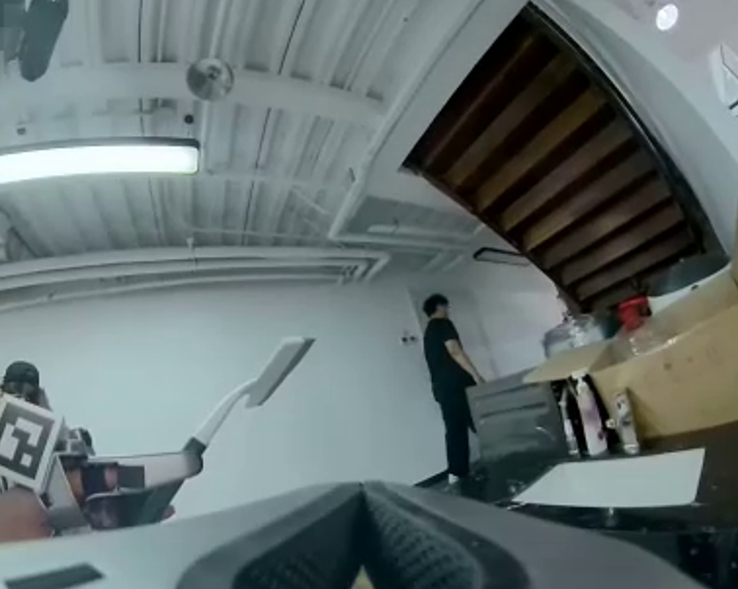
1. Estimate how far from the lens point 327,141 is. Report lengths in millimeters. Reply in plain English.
Point 327,141 appears at a camera distance of 1940 millimeters.
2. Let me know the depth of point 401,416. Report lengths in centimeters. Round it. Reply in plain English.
In this image, the depth of point 401,416 is roughly 269 centimeters.
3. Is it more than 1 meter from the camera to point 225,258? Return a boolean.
True
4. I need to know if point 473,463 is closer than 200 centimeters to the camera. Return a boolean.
False
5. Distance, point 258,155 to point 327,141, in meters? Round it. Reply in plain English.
Taking depth into account, point 258,155 and point 327,141 are 0.47 meters apart.
